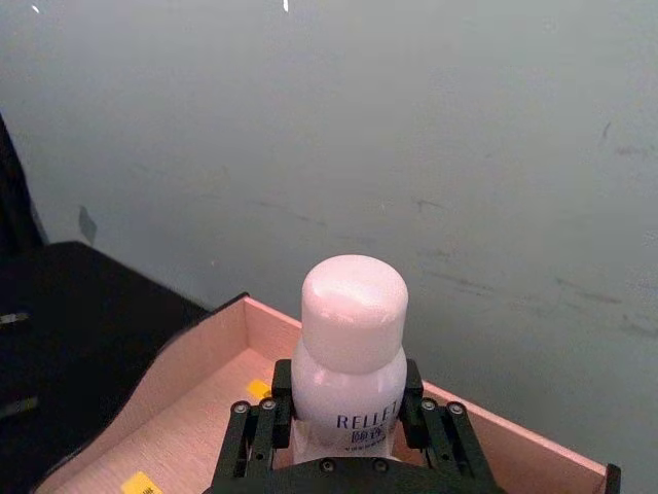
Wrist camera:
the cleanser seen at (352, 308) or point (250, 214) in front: the cleanser seen at (352, 308)
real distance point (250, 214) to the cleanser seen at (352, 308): 34.4 centimeters
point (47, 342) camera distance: 50.5 centimeters
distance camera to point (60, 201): 75.2 centimeters
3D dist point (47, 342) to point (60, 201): 35.4 centimeters
